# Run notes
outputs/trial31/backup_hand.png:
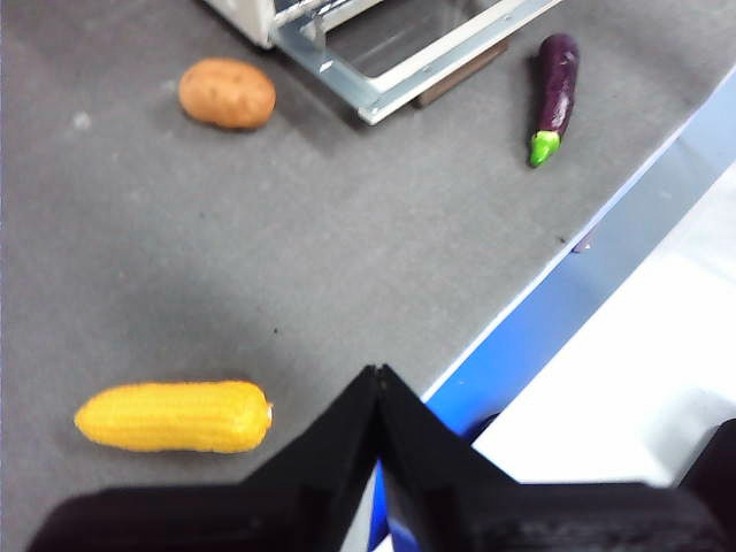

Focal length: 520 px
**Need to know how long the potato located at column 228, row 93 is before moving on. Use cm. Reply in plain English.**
Somewhere around 9.0 cm.

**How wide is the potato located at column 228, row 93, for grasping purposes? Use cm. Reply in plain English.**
I'd say 6.4 cm.

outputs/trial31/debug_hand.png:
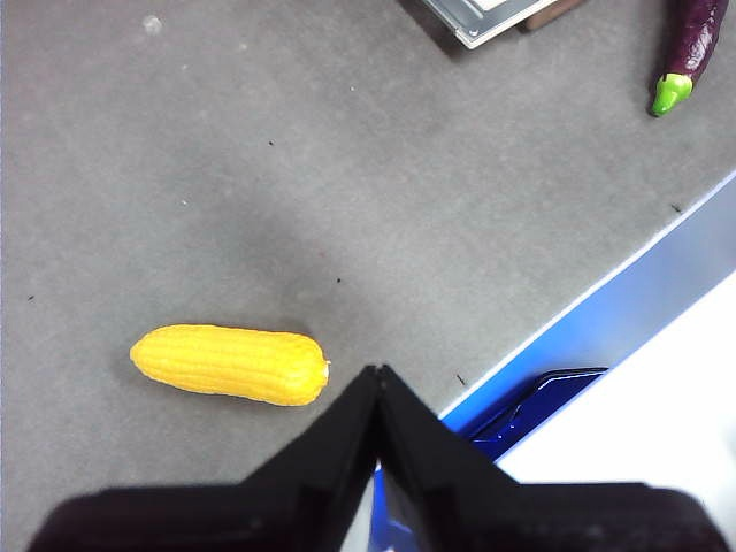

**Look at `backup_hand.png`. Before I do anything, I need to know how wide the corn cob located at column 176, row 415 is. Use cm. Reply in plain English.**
It measures about 4.5 cm.

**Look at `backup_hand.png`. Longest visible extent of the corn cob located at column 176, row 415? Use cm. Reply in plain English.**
13.4 cm end to end.

